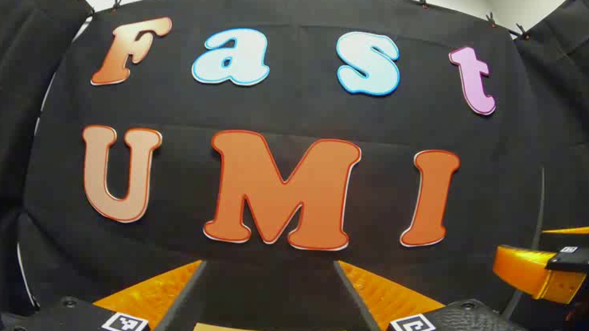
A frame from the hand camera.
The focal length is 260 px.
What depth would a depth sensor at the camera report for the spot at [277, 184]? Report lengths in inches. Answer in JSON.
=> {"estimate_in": 24.0}
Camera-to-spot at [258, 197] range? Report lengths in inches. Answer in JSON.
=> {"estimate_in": 23.9}
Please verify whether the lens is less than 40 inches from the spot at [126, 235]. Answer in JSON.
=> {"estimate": true}
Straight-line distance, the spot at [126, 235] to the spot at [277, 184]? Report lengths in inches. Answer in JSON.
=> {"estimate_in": 19.1}
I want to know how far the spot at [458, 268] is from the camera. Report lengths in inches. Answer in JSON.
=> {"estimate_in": 24.3}
